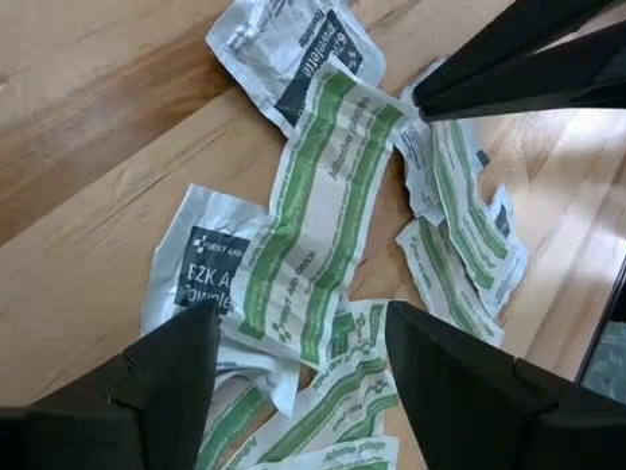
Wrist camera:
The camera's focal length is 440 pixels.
Prompt: how much sideways and how much vertical for the gripper to target the green strip near (x=339, y=85)
[inches]
Response: Right by 0.5 in, up by 2.2 in.

Prompt: What's the range from the camera to the green-striped strip near (x=294, y=439) in inches?
Response: 5.3 in.

Prompt: Is the green-striped strip near (x=294, y=439) on the gripper's line, within 1 in? Write 1 for yes and 0 for no.
Response: 0

Prompt: Along the approach direction, how far is the green strip near (x=339, y=85) past the fingertips in inches?
Response: 1.6 in.

